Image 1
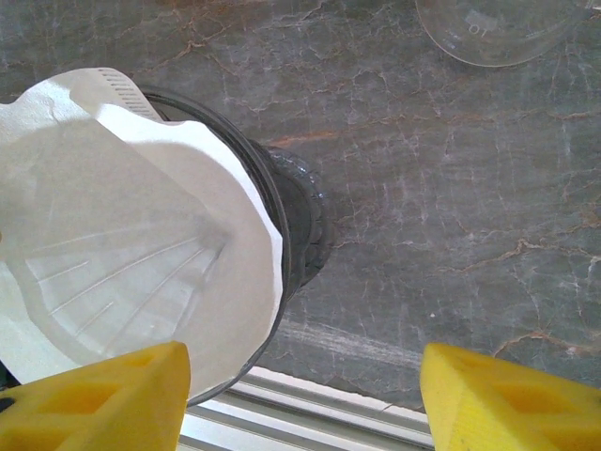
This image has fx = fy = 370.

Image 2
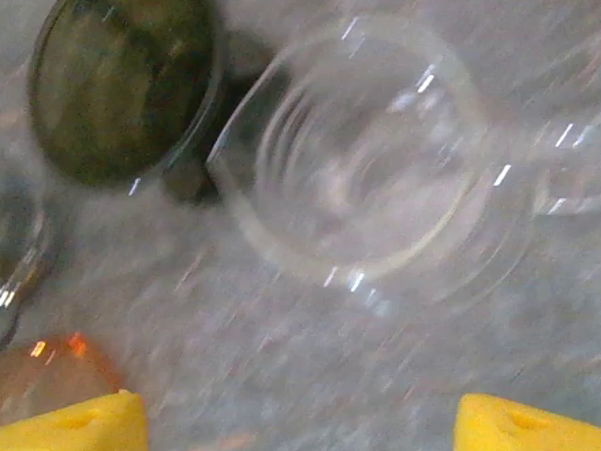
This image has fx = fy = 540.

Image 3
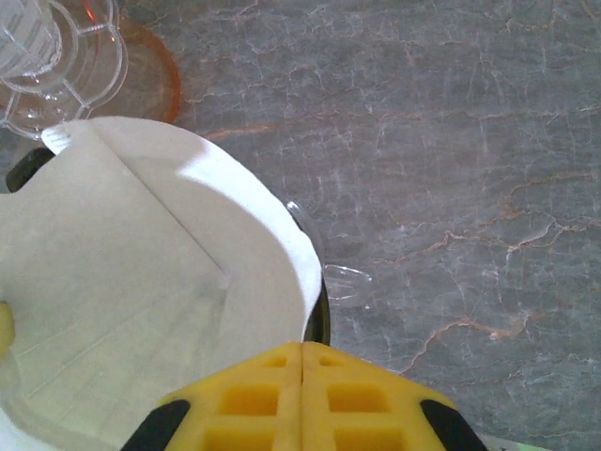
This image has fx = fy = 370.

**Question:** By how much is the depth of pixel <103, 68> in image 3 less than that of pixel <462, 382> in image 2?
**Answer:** 1.6 in

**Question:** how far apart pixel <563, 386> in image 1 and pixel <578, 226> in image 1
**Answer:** 9.1 in

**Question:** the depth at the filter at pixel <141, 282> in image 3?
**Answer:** 5.0 in

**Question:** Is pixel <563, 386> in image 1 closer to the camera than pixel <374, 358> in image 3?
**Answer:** yep

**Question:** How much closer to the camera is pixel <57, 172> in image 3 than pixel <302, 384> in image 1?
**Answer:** 7.9 in

